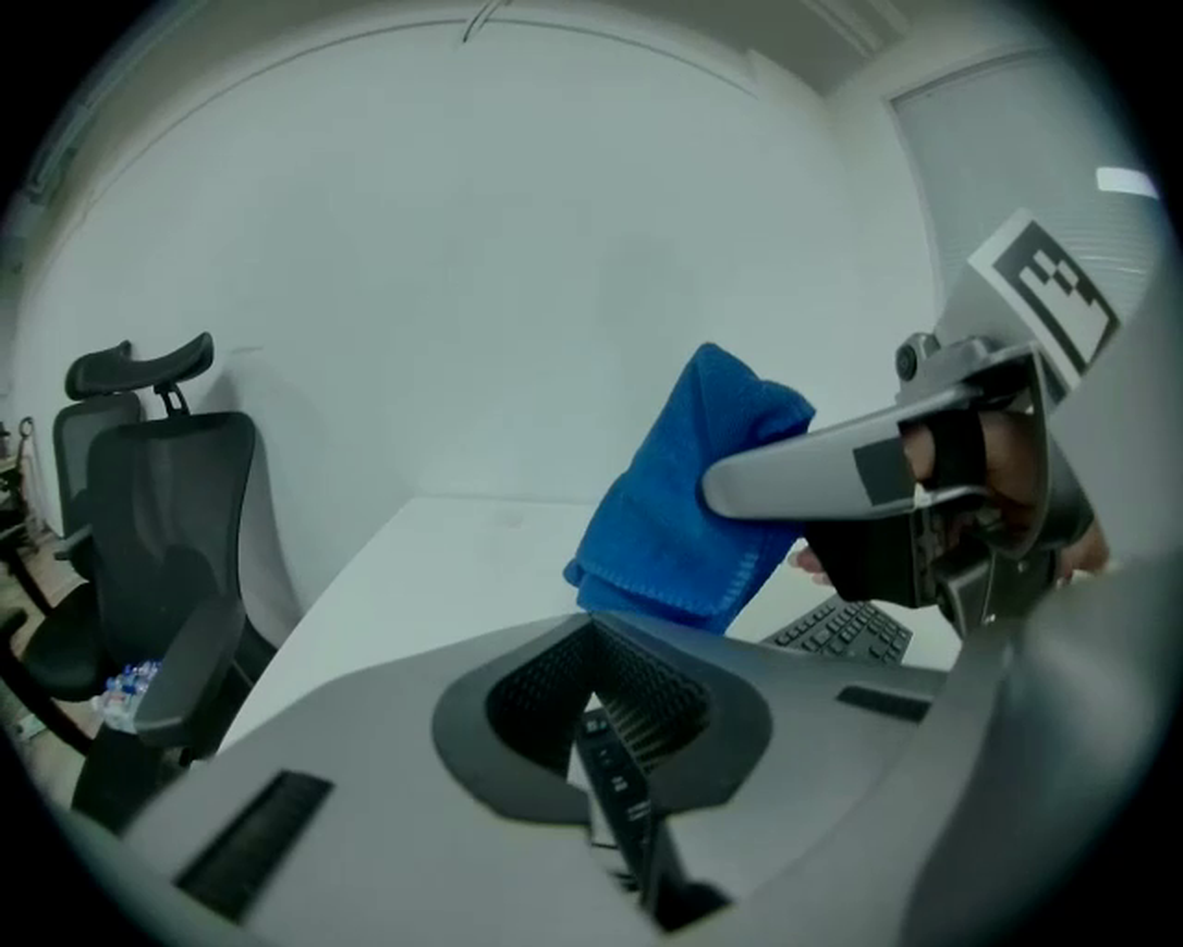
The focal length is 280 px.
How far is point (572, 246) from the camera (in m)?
0.434
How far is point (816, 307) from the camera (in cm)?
57.7
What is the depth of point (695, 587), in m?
0.105
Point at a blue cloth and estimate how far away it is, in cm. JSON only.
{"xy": [655, 553], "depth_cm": 11.6}
